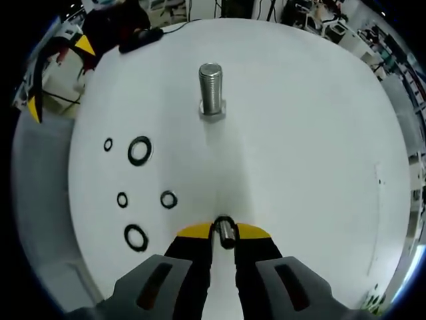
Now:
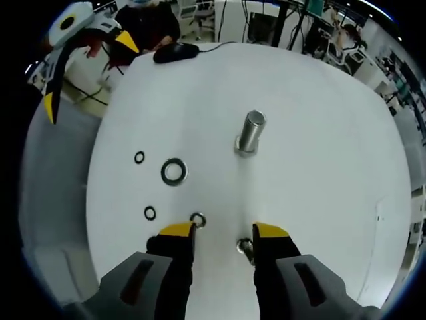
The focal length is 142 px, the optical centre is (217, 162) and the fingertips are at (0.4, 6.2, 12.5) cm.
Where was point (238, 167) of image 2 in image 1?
[206, 134]
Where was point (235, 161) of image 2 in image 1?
[202, 127]
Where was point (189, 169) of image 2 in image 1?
[154, 144]
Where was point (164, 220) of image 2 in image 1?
[136, 205]
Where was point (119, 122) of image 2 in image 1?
[90, 116]
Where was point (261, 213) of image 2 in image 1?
[239, 183]
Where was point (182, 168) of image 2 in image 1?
[147, 145]
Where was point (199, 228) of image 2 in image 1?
[170, 208]
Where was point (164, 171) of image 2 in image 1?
[130, 152]
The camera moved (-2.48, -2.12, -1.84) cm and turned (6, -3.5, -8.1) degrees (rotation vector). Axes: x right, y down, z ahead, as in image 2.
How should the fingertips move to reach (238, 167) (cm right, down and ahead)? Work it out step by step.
In image 1: (206, 134)
Lens distortion: small
Without the rotation = (206, 134) rotated by (-6, 3.5, 8.1) degrees = (218, 149)
Shift in x = 218 − 238 = -20 px
Pixels from centre = 218 − 217 = 1 px
Depth = (focal length × move right − pixels from centre × move ahead) ÷ shift = (142 × (-2.48) − 1 × (-1.84)) ÷ (-20) = (-352.16 − (-1.84)) ÷ (-20) = -350.32 ÷ (-20) = 17.5 cm
Right of the camera = (x − centre x) × depth ÷ focal length = (238 − 217) × 17.5 ÷ 142 = 2.6 cm
Down from the camera = (y − centre y) × depth ÷ focal length = (167 − 162) × 17.5 ÷ 142 = 0.6 cm
Offset = (right, down, depth) − fingertips = (2.6, 0.6, 17.5) − (0.4, 6.2, 12.5) = (2.2, -5.6, 5.0) cm
Would closing now pinch that exact spot? no
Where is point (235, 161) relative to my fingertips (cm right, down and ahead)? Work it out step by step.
In image 1: (202, 127)
Lens distortion: small
Without the rotation = (202, 127) rotated by (-6, 3.5, 8.1) degrees = (215, 141)
Shift in x = 215 − 235 = -20 px
Pixels from centre = 215 − 217 = -2 px
Depth = (focal length × move right − pixels from centre × move ahead) ÷ shift = (142 × (-2.48) − (-2) × (-1.84)) ÷ (-20) = (-352.16 − 3.68) ÷ (-20) = -355.84 ÷ (-20) = 17.8 cm
Right of the camera = (x − centre x) × depth ÷ focal length = (235 − 217) × 17.8 ÷ 142 = 2.3 cm
Down from the camera = (y − centre y) × depth ÷ focal length = (161 − 162) × 17.8 ÷ 142 = -0.1 cm
Offset = (right, down, depth) − fingertips = (2.3, -0.1, 17.8) − (0.4, 6.2, 12.5) = (1.9, -6.3, 5.3) cm
Would closing now pinch that exact spot? no
